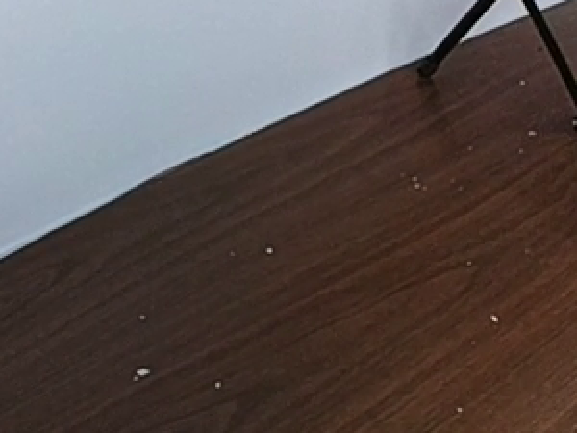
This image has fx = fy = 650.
Of pixel x=362, y=83 and pixel x=124, y=204, which lies nearer to the camera?
pixel x=124, y=204
Estimate depth: pixel x=408, y=141.
588 mm
Find the distance between pixel x=281, y=237 and the camera.
514 mm
Q: distance between pixel x=168, y=156 and pixel x=281, y=237?
146 mm
How far into the scene is pixel x=339, y=116, counting from the camera?
621 mm
What's the distance between pixel x=339, y=116 and pixel x=124, y=204?
221 mm
Between pixel x=362, y=83 and pixel x=220, y=210, how far is it?
223 mm
